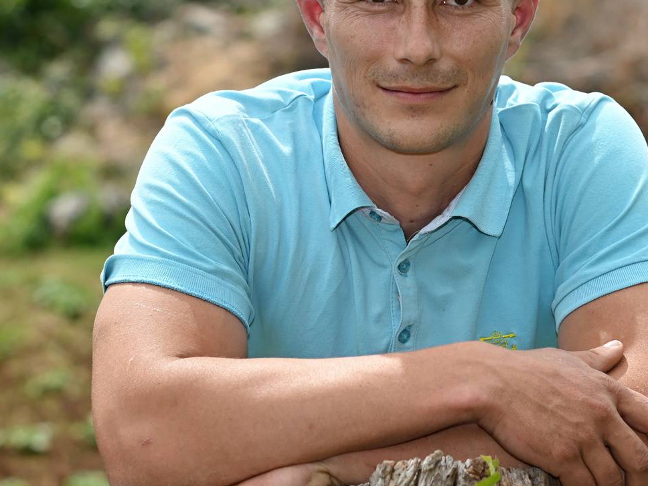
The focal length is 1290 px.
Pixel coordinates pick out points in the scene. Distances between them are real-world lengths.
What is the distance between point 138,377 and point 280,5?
10.9m

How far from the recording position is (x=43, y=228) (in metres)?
9.22

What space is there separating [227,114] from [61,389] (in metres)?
4.39

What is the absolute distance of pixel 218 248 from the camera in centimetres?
200

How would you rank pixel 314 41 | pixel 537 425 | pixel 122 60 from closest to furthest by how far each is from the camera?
pixel 537 425
pixel 314 41
pixel 122 60

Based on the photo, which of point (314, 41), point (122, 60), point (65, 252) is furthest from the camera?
point (122, 60)

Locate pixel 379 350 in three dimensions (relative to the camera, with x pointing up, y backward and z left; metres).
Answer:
(-0.18, -2.11, -0.09)

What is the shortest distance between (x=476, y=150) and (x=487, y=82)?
0.18m

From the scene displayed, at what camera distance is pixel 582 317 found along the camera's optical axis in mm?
2017

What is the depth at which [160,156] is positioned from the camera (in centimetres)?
207

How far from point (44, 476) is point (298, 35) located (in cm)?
562

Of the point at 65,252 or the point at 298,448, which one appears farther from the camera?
the point at 65,252

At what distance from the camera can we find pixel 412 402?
1747 millimetres

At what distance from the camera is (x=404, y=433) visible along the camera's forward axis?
69.3 inches

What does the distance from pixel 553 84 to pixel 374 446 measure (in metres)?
0.89

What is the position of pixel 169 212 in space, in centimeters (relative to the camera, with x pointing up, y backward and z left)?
(5, -199, 24)

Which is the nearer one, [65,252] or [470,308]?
[470,308]

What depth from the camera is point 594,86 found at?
27.8 ft

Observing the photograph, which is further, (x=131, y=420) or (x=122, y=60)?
(x=122, y=60)

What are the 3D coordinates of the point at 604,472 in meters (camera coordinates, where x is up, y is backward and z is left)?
(-0.32, -1.77, -0.38)

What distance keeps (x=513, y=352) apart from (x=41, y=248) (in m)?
7.71

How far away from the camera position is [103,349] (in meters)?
1.90

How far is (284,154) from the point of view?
213 centimetres
